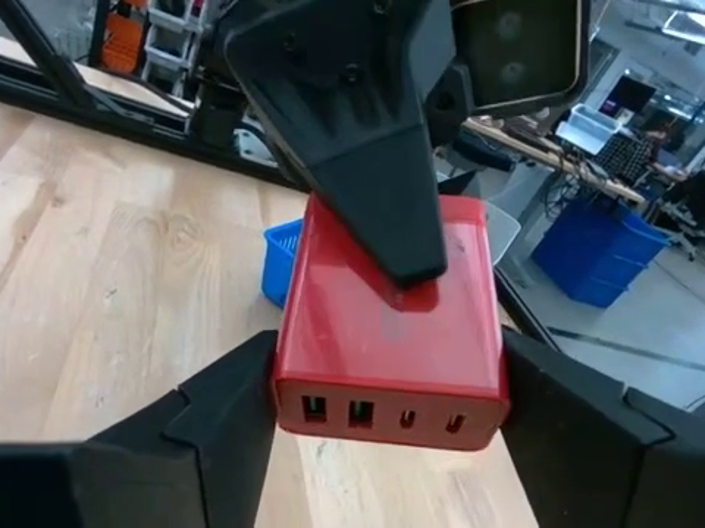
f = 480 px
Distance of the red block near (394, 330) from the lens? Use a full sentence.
The red block near (394, 330) lies at roughly 3.7 inches from the camera.
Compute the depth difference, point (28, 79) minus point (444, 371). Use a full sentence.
Behind point (444, 371), at a greater camera distance, sits point (28, 79), by 15.6 inches.
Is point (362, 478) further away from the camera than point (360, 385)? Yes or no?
yes
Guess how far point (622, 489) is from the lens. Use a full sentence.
The depth at point (622, 489) is 2.5 inches.
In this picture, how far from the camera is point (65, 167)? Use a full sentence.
The depth at point (65, 167) is 16.3 inches.
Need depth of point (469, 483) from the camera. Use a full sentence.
Point (469, 483) lies at roughly 12.9 inches from the camera.
